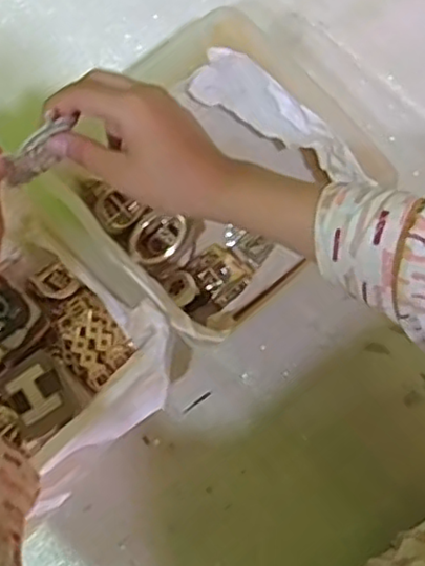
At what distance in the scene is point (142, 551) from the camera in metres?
0.519

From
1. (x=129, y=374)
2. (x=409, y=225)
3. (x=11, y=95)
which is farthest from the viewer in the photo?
(x=11, y=95)

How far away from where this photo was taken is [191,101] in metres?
0.572

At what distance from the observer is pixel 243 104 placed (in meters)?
0.572

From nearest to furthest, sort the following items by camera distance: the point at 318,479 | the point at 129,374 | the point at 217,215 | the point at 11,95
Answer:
the point at 217,215 → the point at 129,374 → the point at 318,479 → the point at 11,95

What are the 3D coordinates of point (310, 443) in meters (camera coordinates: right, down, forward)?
(0.072, 0.118, 0.535)

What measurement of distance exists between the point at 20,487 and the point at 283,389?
229 mm

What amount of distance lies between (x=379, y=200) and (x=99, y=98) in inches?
6.75

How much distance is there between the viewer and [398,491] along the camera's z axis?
0.528m

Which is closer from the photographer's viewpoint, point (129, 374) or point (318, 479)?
point (129, 374)

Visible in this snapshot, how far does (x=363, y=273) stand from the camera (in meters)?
0.383

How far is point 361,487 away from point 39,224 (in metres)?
0.307

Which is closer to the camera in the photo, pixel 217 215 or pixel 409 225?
pixel 409 225

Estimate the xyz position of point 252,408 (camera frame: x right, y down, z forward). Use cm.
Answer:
(3.0, 9.2, 53.5)

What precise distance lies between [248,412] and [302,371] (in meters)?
0.051

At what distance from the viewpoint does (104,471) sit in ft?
1.722

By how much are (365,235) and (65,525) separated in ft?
1.001

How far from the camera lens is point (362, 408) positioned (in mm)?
540

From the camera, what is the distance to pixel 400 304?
37.9cm

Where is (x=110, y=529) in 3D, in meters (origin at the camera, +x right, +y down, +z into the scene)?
(-0.073, 0.175, 0.519)

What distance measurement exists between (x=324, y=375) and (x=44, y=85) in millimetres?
328

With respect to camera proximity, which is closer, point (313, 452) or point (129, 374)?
point (129, 374)

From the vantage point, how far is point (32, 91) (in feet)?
1.905
